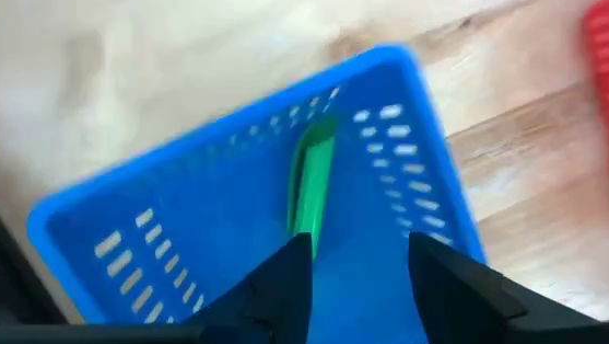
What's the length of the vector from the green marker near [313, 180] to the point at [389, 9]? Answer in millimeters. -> Around 82 millimeters, point to point.
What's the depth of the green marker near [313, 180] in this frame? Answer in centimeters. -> The camera is 15.2 centimeters from the green marker near [313, 180].
